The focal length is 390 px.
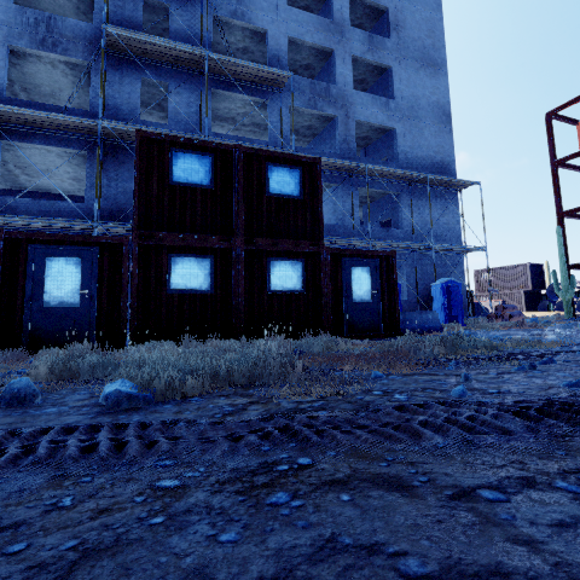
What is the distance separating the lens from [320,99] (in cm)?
2045

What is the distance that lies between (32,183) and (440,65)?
83.6 ft

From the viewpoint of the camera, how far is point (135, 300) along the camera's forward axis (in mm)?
8850

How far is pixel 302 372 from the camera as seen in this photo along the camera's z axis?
4.36 m

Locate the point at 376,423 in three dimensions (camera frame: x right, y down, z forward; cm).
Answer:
(54, 81, 240)

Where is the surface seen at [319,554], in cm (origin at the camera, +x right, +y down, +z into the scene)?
(9, 74, 114)

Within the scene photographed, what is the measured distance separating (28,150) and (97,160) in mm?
4930

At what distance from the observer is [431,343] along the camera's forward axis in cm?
620

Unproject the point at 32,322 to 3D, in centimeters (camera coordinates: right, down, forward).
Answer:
(-521, 61, 817)

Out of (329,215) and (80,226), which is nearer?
(80,226)

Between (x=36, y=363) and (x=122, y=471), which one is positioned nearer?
(x=122, y=471)

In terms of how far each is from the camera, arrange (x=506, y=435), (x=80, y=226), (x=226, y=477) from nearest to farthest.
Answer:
1. (x=226, y=477)
2. (x=506, y=435)
3. (x=80, y=226)

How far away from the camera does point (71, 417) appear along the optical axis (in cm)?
294

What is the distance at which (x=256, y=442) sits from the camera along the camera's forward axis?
7.10 feet

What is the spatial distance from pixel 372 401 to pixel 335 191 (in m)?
20.1

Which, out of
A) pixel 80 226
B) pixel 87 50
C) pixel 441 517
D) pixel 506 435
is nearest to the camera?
pixel 441 517

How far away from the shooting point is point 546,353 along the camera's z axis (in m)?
5.67

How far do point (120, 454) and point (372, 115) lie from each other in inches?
915

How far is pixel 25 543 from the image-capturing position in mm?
1288

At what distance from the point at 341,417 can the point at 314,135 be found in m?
24.2

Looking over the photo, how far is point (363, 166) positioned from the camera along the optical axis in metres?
19.0

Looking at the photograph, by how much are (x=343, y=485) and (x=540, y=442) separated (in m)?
1.12

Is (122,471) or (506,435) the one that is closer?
(122,471)
